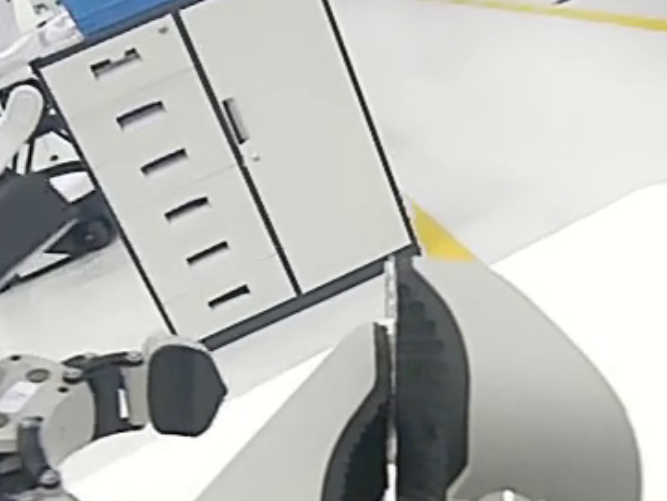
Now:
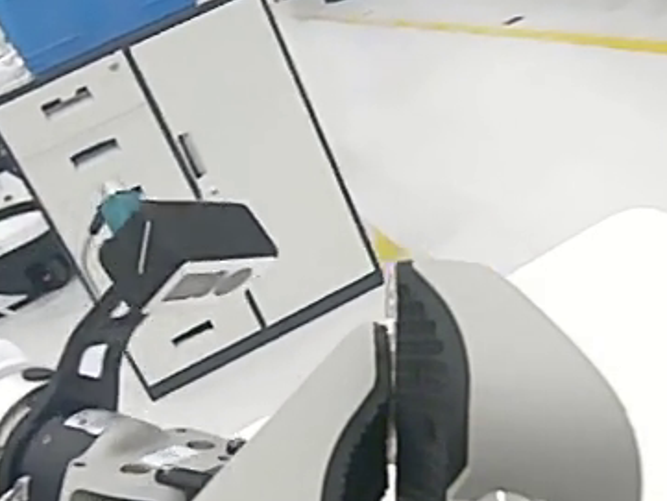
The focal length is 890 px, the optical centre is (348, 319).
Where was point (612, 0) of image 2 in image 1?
out of view
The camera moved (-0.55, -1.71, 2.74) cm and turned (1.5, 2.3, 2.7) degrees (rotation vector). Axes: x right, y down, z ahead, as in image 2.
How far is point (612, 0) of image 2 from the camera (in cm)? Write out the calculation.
In image 1: out of view, so can't triangulate
Depth ≈ 440.5 cm
